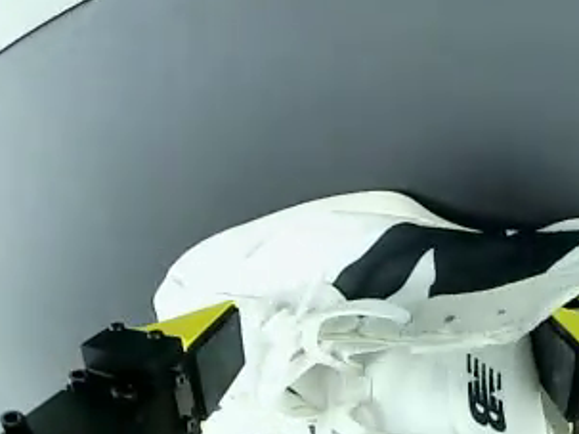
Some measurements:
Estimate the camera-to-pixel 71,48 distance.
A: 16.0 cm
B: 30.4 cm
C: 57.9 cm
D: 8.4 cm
B: 30.4 cm
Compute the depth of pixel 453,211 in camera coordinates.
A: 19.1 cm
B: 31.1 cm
A: 19.1 cm
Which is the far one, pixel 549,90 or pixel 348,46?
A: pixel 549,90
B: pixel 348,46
B: pixel 348,46
